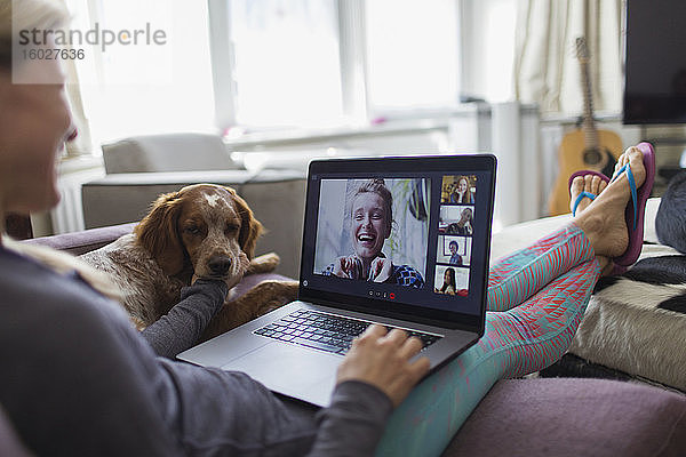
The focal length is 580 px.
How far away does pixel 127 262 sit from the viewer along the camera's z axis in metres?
1.18

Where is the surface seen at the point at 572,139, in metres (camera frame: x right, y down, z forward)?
(1.44, -0.56, 3.62)

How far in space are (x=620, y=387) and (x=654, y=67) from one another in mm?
2425

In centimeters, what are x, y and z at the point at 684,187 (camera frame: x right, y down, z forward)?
(87, -10, 147)

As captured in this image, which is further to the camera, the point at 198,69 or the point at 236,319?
the point at 198,69

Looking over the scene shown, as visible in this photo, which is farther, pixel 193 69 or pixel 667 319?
pixel 193 69

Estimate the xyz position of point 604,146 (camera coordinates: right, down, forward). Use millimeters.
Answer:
(1603, -502, 3533)

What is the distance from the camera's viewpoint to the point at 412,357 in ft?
2.40

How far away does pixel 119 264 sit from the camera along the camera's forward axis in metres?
1.18

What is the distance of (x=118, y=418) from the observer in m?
0.48

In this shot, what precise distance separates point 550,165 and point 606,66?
73 cm

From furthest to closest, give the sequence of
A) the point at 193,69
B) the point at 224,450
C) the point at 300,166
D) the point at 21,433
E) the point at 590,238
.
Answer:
the point at 193,69, the point at 300,166, the point at 590,238, the point at 224,450, the point at 21,433

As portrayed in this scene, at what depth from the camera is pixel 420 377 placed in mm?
660

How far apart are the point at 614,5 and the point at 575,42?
37 centimetres

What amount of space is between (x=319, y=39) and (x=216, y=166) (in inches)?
73.9

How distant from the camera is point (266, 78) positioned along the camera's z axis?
3.92m

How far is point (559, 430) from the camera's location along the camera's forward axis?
2.34 ft

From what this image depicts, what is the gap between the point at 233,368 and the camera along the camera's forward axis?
32.6 inches

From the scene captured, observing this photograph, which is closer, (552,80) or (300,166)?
(300,166)

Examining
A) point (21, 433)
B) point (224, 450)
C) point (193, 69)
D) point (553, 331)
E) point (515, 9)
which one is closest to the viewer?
point (21, 433)

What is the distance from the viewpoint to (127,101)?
305 centimetres

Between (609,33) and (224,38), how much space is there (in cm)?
252

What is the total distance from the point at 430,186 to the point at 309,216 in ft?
0.84
